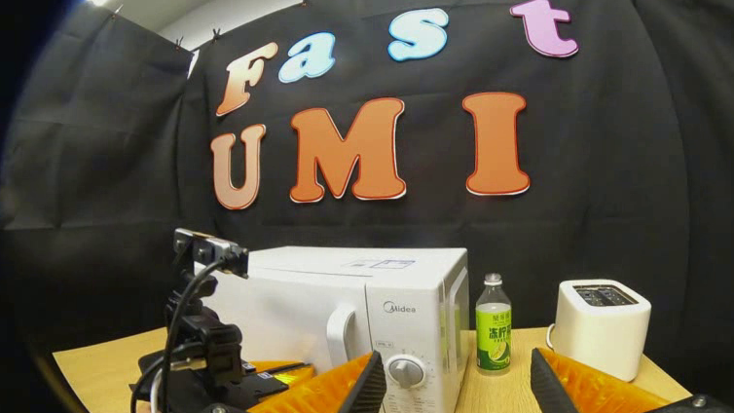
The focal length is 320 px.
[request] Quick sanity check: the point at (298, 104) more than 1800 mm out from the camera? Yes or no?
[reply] No.
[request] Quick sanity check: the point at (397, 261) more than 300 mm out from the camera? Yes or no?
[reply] Yes.
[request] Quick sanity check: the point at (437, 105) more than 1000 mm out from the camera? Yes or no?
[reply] No.
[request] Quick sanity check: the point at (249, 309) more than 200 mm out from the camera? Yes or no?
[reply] Yes.
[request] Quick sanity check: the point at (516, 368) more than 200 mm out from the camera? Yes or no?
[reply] Yes.
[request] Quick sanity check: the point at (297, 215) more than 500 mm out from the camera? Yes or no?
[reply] Yes.
